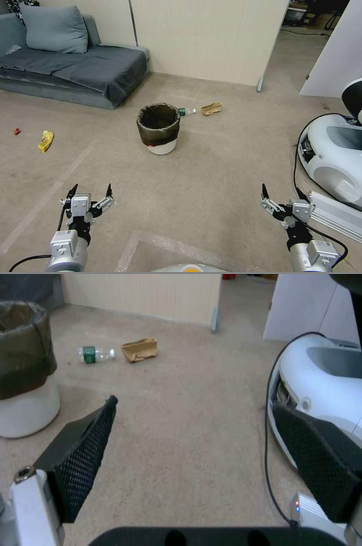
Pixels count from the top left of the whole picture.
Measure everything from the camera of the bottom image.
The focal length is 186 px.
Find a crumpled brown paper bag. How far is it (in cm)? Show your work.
Position in the image: (139, 350)
Opposite edges: (123, 354), (157, 345)
Apparent size = sqrt((157 - 123)^2 + (354 - 345)^2) = 35 px
Real size: about 18.5 cm
Distance = focal length * real size / apparent size = 186 * 18.5 / 35 = 98.3 cm
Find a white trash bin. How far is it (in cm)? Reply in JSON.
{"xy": [24, 372], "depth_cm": 50.9}
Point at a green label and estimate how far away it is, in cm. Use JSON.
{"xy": [94, 354], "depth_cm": 91.1}
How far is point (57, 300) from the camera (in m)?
1.388
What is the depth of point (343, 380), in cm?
46.9
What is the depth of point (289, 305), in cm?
127.4
